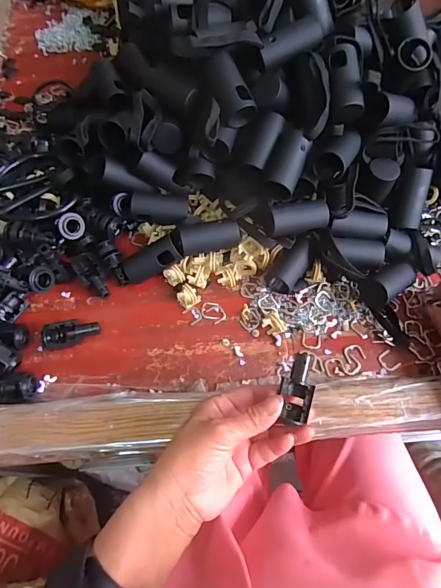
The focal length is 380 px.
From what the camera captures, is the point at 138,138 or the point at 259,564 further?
the point at 138,138

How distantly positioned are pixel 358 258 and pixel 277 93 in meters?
0.183

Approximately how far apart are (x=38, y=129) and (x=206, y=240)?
0.283 metres

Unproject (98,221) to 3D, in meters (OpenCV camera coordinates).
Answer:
(-0.133, -0.079, 0.415)

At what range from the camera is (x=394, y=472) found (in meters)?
0.437

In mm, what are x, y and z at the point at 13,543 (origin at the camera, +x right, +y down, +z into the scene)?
(-372, 449, 686)

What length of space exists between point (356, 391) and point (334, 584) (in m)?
0.153

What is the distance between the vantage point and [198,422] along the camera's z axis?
0.939 feet

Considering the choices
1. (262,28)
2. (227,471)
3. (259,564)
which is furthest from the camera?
(262,28)

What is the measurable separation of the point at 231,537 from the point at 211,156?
1.213ft

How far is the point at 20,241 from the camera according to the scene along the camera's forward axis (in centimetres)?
40.6

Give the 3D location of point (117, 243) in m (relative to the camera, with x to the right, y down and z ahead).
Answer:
(-0.118, -0.058, 0.437)

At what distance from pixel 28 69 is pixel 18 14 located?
0.448ft

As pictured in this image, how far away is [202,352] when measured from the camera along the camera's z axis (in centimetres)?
39.0

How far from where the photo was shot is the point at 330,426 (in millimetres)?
345

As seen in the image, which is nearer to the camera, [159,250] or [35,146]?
[159,250]

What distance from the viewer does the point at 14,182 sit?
0.448 metres

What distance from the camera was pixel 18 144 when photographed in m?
0.469

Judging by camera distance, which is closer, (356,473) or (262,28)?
(262,28)

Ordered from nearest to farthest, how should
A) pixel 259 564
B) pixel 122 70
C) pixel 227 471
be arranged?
pixel 227 471
pixel 259 564
pixel 122 70

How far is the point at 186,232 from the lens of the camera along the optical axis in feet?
1.266

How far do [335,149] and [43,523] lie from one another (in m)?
0.788

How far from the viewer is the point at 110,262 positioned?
41.2 centimetres
